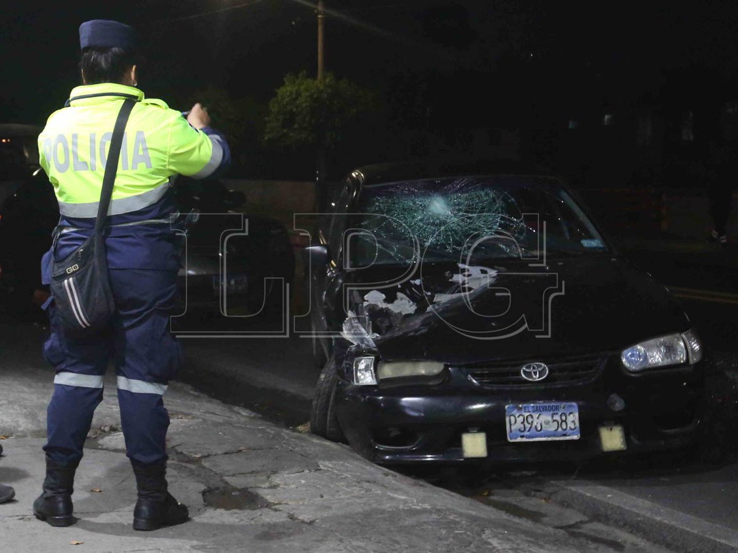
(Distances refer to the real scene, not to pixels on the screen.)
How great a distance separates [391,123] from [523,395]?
38.3m

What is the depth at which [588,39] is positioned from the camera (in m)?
38.0

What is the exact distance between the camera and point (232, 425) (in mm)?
6073

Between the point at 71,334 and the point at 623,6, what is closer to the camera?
the point at 71,334

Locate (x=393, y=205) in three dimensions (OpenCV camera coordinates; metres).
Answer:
(0.15, -0.43, 6.91)

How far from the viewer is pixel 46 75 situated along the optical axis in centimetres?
5198

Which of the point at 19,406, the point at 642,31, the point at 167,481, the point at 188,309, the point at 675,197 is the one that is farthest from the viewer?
the point at 642,31

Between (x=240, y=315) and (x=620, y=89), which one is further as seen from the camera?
(x=620, y=89)

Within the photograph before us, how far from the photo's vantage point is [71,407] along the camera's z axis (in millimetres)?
4166

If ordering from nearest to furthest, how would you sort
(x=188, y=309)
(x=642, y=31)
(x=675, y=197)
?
(x=188, y=309) < (x=675, y=197) < (x=642, y=31)

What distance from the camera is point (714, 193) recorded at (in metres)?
19.2

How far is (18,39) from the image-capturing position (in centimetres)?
5120

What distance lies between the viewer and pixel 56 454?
4.18 m

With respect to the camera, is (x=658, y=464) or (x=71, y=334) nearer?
(x=71, y=334)

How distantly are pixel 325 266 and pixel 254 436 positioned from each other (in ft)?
4.91

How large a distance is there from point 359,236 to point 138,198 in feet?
9.07

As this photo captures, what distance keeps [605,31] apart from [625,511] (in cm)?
3428

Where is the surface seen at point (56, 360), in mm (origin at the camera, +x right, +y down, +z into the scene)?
(-1173, 317, 4221)

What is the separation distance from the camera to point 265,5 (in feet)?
116

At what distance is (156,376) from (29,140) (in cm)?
1090

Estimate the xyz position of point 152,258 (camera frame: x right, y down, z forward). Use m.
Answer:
(-0.79, -0.07, 4.10)

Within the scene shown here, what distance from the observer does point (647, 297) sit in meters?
5.69

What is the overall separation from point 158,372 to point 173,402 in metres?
2.92
